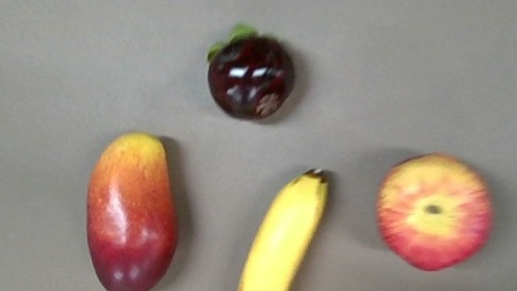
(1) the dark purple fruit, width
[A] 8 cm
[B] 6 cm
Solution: B
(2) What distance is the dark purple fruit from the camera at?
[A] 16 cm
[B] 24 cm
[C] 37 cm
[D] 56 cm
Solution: C
